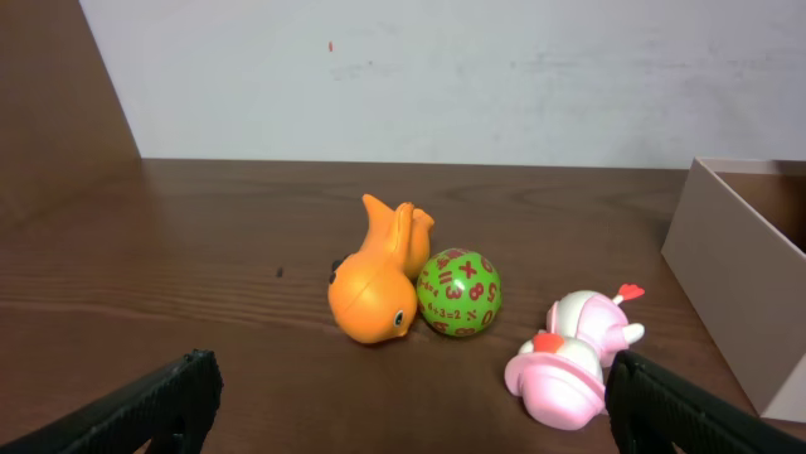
In this photo, which edge of the orange toy at (x=370, y=291) faces toward the pink-and-white toy at (x=552, y=376): left or right? -> right
Sweeping the orange toy at (x=370, y=291) away from the pink-and-white toy at (x=552, y=376) means moving it which way in the image, left or right? -> left
Moving your eyes downward from the top of the picture, which do you hit first: the orange toy at (x=370, y=291) or the pink-and-white toy at (x=552, y=376)? -> the orange toy
